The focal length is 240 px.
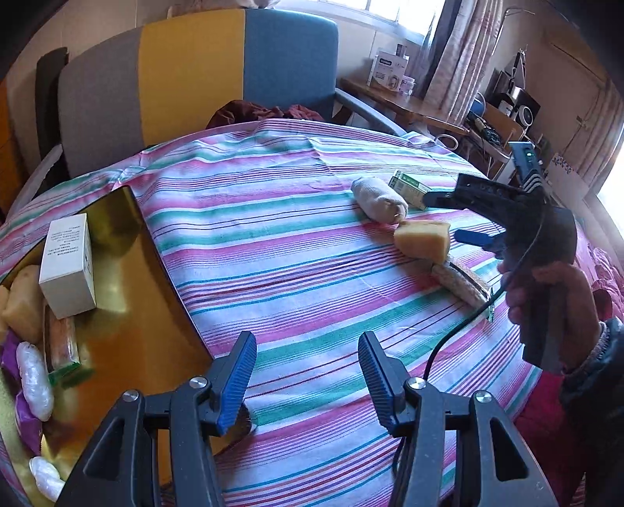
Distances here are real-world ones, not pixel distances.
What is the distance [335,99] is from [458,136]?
687 mm

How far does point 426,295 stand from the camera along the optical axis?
0.246m

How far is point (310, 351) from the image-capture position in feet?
0.630

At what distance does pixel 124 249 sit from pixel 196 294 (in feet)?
0.381

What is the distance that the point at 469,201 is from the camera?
0.181m

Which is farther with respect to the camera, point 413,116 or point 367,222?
point 413,116

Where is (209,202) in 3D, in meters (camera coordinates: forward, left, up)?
(0.275, 0.122, 0.088)

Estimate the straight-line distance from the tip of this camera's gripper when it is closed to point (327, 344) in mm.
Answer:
75

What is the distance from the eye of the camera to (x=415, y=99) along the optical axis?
3.291 feet

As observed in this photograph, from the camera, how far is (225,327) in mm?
188

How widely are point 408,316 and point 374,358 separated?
157 mm

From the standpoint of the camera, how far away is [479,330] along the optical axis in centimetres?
22.8

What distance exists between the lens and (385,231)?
29.7cm

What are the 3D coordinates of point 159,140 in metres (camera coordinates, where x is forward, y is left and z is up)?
(0.647, 0.529, 0.475)

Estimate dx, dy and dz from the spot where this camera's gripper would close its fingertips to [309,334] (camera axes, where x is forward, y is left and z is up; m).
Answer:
(0.071, -0.003, -0.018)

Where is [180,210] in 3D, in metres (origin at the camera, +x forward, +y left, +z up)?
(0.251, 0.150, 0.074)

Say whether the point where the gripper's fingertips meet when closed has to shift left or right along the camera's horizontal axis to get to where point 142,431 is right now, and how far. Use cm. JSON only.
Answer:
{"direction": "left", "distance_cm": 5.6}

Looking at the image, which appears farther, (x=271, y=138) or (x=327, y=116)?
(x=327, y=116)

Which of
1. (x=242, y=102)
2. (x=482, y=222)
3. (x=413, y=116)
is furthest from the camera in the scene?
(x=413, y=116)

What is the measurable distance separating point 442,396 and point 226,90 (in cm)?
93.4

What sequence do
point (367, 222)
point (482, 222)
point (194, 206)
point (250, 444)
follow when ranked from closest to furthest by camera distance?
point (250, 444) < point (194, 206) < point (367, 222) < point (482, 222)

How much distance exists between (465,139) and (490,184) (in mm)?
1713

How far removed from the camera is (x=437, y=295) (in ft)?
0.820

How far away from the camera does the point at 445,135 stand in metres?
0.790

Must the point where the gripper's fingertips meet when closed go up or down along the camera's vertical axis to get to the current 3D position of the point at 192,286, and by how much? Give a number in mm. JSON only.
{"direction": "up", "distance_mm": 23}

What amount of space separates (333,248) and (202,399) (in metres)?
0.217

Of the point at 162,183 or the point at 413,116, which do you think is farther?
the point at 413,116
